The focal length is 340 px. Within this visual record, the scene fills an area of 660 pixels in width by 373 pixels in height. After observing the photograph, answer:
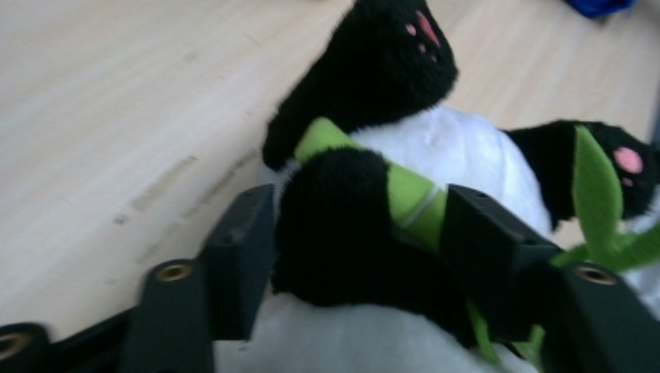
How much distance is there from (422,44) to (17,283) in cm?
21.5

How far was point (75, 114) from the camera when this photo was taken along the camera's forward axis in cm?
19.9

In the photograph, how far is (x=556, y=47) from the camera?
1.147ft

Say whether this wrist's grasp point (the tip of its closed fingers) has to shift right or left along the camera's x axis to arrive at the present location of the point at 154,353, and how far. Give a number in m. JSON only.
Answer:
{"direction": "left", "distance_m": 0.035}

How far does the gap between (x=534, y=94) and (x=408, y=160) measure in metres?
0.25

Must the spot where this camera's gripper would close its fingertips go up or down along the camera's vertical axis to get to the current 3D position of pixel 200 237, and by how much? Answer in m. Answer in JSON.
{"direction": "down", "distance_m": 0.021}

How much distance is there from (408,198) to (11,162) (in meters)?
0.21

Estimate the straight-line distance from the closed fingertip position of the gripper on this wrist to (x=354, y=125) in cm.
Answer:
4.5

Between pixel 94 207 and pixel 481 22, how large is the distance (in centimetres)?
36.2

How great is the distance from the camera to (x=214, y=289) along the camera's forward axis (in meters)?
0.07

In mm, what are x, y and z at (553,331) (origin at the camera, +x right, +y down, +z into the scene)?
(41, 27, 61)

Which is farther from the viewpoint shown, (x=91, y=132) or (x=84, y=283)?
(x=91, y=132)

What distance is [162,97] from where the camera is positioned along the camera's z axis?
0.22 meters

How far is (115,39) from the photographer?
0.22 metres

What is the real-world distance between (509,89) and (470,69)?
4.1cm

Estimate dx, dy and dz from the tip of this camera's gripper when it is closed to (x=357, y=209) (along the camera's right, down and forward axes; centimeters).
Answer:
(0.0, 0.0, 0.2)

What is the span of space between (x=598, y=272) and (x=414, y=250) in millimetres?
51

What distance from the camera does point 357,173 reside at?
116 mm

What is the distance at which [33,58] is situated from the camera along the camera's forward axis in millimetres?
205

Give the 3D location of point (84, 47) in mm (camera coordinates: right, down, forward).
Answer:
(-158, -90, 216)

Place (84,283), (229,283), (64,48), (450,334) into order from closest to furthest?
(229,283) → (450,334) → (84,283) → (64,48)

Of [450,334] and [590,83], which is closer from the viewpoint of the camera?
[450,334]

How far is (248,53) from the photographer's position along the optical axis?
0.25m

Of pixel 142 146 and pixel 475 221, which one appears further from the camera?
pixel 142 146

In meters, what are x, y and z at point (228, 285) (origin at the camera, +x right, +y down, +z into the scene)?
(-0.022, 0.021, 0.071)

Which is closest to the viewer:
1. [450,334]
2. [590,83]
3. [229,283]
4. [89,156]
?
[229,283]

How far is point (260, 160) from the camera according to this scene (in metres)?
0.22
